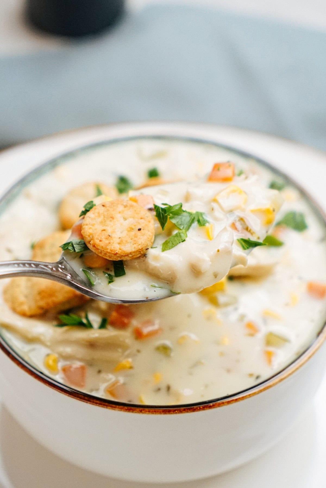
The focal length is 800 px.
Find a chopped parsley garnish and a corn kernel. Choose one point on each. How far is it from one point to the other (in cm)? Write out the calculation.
Chopped parsley garnish: pixel (178, 216), depth ~ 25.4 cm
Corn kernel: pixel (231, 198), depth ~ 26.3 cm
Difference across the image ~ 1.8 cm
Depth difference = 26.3 - 25.4 = 0.9 cm
Straight-line distance = sqrt(difference across the image**2 + depth difference**2) = sqrt(1.8**2 + 0.9**2) = 2.0 cm
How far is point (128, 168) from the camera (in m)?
0.34
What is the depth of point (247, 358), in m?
0.27
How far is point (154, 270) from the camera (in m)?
0.25
